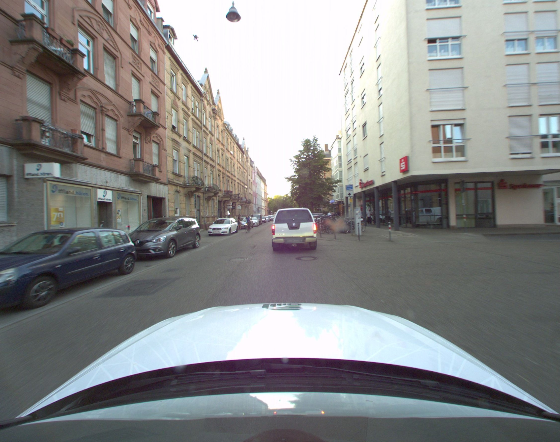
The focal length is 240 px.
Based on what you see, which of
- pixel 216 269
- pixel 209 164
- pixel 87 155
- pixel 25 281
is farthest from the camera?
pixel 209 164

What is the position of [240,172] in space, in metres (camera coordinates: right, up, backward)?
(-8.38, 10.20, -50.54)

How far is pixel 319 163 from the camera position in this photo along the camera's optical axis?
34.7 m

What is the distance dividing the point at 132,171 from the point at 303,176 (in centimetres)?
2799

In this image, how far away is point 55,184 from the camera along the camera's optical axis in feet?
31.6

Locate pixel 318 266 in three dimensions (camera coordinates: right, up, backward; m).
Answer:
(1.10, -1.28, -7.00)

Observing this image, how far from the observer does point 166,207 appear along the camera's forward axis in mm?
18620

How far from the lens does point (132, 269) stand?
286 inches

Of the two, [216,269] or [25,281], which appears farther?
[216,269]

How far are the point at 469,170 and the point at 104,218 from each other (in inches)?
777

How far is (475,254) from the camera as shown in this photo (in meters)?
7.98

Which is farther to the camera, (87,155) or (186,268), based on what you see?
(87,155)

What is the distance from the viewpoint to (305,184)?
1334 inches

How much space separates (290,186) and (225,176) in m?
10.3

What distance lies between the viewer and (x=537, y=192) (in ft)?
49.6

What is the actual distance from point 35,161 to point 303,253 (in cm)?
1062

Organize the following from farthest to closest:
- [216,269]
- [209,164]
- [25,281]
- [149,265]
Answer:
[209,164]
[149,265]
[216,269]
[25,281]

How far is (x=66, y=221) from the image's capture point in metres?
11.0

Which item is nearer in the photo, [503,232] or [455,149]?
[503,232]

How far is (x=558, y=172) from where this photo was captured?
50.5 feet

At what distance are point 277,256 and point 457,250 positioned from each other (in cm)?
663

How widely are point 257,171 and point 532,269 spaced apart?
244 feet

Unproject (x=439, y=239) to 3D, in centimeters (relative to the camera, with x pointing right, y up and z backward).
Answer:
(787, -90, -1201)
